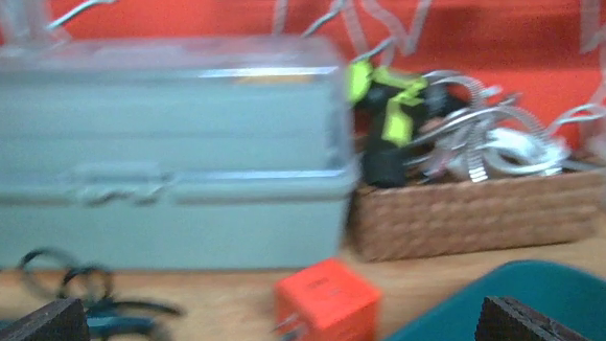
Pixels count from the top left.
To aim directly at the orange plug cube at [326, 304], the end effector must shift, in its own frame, down.
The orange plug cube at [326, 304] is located 20.9 centimeters from the end effector's fingertips.
